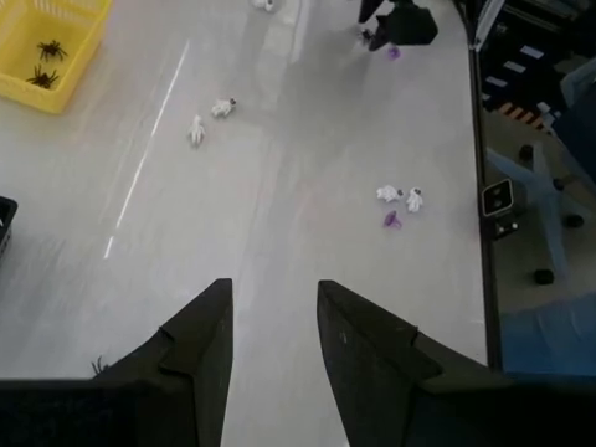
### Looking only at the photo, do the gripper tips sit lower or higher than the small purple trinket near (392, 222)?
lower

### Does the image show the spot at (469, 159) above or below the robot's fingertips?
above

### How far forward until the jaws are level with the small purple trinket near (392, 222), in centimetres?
38.0 centimetres

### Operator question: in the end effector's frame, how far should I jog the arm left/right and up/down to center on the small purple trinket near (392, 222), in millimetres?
right by 180 millimetres, down by 111 millimetres

